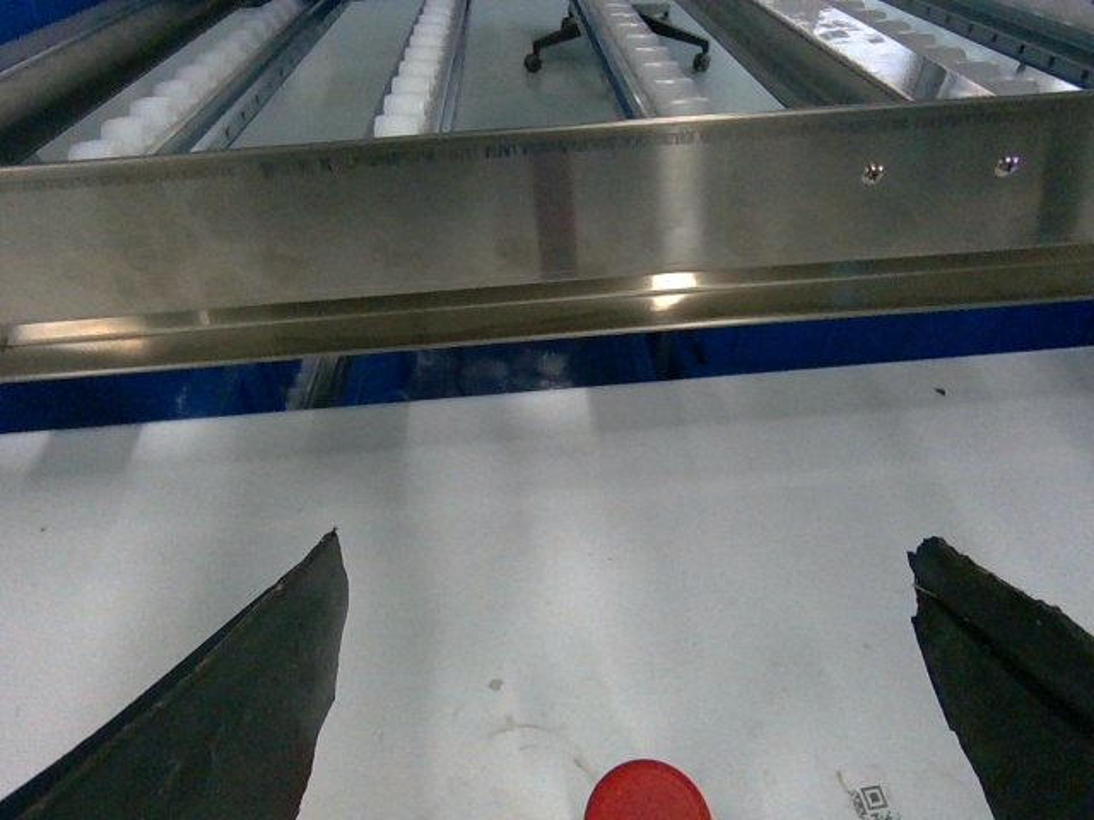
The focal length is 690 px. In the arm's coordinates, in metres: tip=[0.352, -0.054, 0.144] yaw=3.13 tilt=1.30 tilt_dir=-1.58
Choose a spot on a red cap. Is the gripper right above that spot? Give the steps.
Red cap: pixel (640, 790)
Going straight down, the gripper lands: below the picture
Gap right in the picture ≈ 0.010 m
Gap up in the picture ≈ 0.009 m
Picture right, in the arm's axes = (cos(yaw), sin(yaw)) = (cos(3.13), sin(3.13)) = (-1.000, 0.012)
Picture up, in the arm's axes = (-sin(yaw), cos(yaw)) = (-0.012, -1.000)
Move = gap right × picture right + gap up × picture up = 0.010 × (-1.000, 0.012) + 0.009 × (-0.012, -1.000) = (-0.010, -0.009) m
Target = tip + move = (0.352, -0.054) + (-0.010, -0.009) = (0.342, -0.063) m
Distance to move = √((-0.010)² + (-0.009)²) = 0.013 m
Lined up (within 0.02 m)? 0.013 < 0.02, so yes
